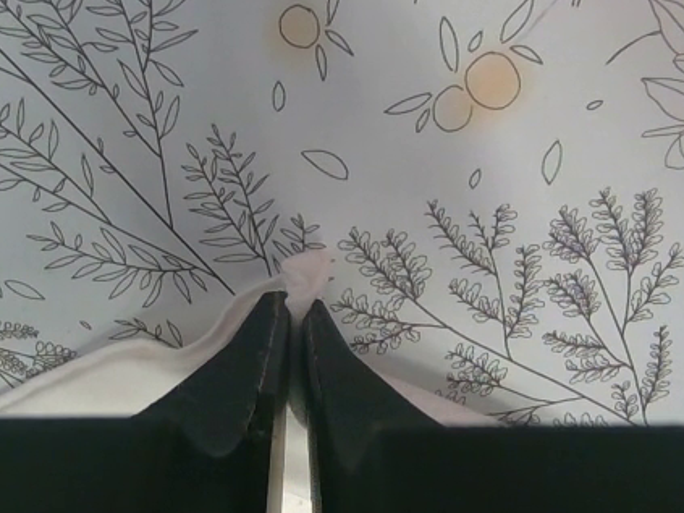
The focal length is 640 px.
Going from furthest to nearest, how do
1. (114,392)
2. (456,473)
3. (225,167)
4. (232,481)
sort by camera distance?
(114,392), (225,167), (232,481), (456,473)

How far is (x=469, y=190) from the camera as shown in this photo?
0.145 meters

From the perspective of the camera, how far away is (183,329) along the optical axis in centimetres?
15.3

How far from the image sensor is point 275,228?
0.144m

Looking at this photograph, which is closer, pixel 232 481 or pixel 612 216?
pixel 232 481

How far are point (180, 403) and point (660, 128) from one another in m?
0.120

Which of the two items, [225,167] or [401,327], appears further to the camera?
[401,327]

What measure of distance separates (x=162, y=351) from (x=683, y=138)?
0.430 feet

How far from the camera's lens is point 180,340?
0.154m

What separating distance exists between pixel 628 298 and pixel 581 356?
1.9 centimetres

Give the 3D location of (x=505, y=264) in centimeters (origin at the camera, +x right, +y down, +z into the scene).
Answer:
(3.9, 0.2, 15.6)

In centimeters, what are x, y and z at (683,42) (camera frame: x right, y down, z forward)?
(7.2, -4.5, 13.6)

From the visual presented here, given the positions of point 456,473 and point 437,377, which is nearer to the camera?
point 456,473

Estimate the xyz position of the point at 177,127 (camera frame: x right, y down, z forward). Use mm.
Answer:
(-35, -27, 130)

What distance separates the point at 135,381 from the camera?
0.514 ft

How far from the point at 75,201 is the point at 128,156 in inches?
0.64

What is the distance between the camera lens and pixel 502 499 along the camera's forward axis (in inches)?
1.27

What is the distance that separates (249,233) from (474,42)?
0.063 metres

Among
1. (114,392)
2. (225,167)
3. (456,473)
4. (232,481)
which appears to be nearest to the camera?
(456,473)

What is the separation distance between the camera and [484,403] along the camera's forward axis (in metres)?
0.175

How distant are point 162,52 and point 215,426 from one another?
0.080 m

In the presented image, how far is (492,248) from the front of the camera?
0.153 m

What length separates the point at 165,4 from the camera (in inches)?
4.69
